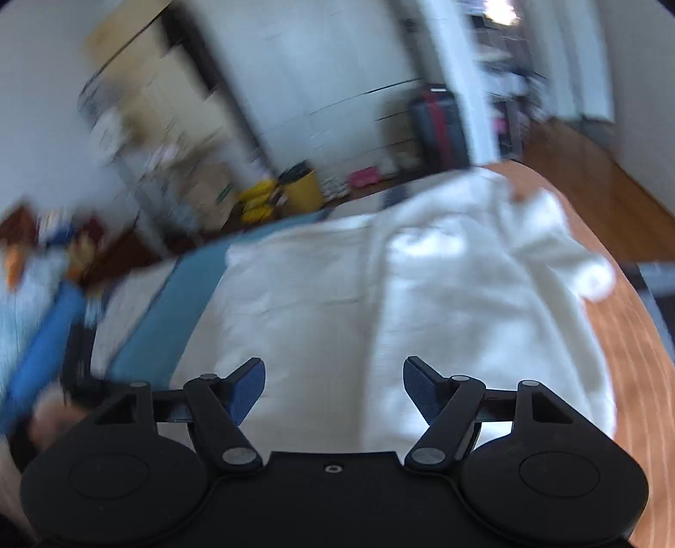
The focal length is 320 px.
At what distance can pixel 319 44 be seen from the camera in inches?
58.95

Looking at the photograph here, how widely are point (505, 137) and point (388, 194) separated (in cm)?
126.0

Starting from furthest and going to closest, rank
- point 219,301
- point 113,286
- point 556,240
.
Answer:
point 113,286 > point 219,301 > point 556,240

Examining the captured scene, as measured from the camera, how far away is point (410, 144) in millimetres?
1884

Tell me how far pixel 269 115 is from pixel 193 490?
202.7cm

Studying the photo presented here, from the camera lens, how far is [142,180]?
1.403m

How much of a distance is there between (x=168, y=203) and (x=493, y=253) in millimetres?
2058

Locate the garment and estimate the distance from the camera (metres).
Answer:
(423,302), 0.369 metres

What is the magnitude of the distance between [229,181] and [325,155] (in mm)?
625

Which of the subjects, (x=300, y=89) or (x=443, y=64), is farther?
(x=300, y=89)

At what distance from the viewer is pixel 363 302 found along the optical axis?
441 millimetres

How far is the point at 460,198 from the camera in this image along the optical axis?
1.652 feet

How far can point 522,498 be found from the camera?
0.039 m

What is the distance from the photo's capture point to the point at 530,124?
6.157 feet

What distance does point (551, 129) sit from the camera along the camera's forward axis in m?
1.722

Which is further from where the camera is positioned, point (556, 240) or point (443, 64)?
point (443, 64)

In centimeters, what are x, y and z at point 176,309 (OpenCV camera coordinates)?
(-37.9, 7.9, 68.6)

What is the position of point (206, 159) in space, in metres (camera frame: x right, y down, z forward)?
(-0.920, -0.819, 2.039)
